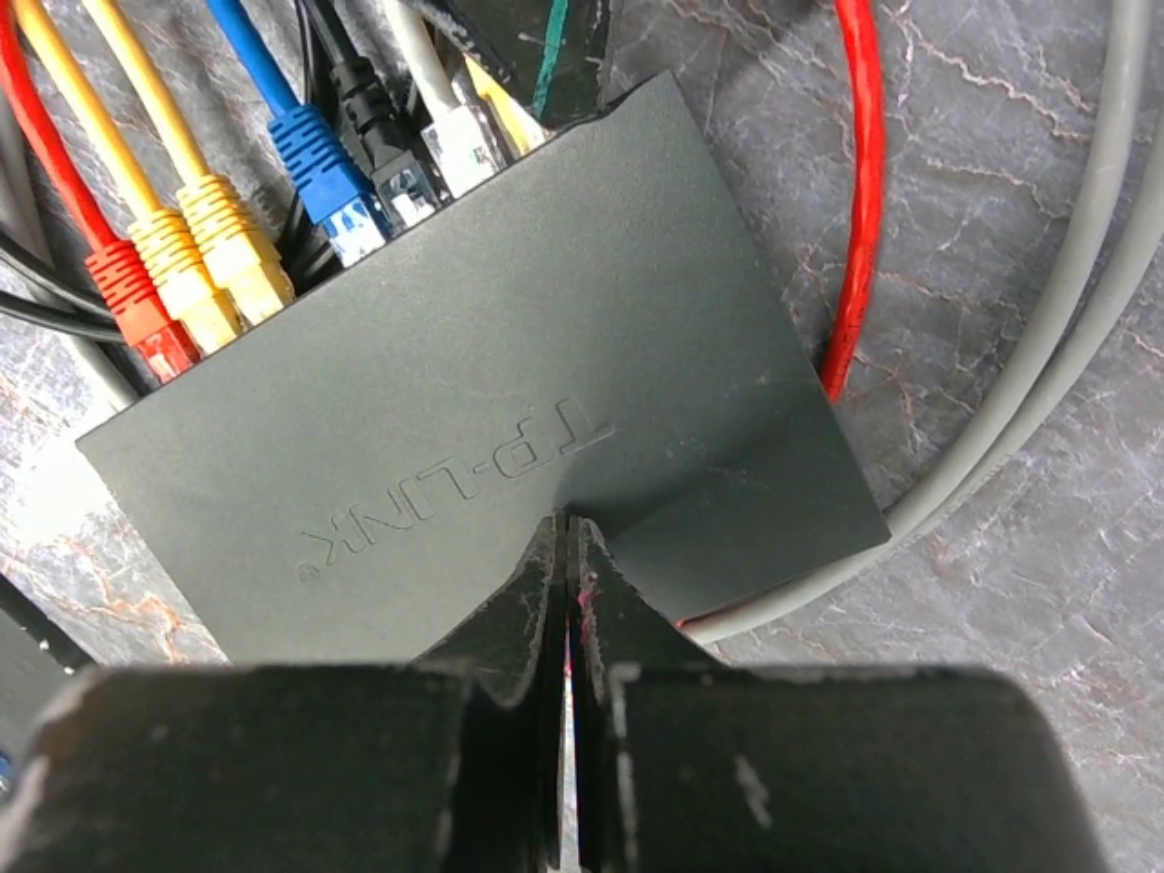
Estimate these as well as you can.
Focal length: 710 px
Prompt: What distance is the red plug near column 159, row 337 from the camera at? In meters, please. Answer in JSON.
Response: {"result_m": 0.166}

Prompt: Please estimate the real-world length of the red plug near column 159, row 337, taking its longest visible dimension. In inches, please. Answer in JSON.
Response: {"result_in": 1.3}

